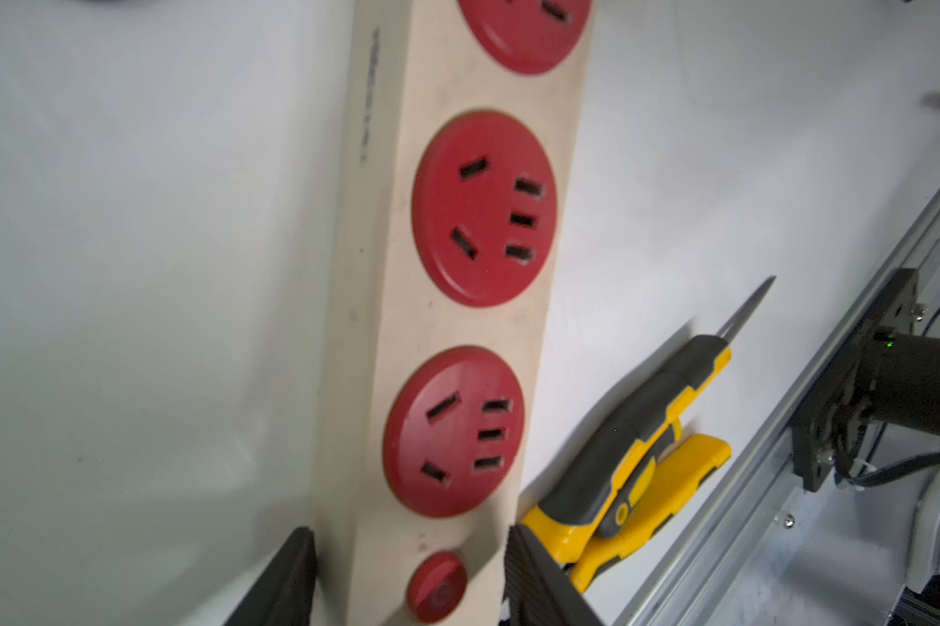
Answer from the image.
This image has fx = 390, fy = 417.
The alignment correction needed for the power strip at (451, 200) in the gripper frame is 0.3 in right and 3.0 in up.
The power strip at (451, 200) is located 3.0 in from the end effector's fingertips.
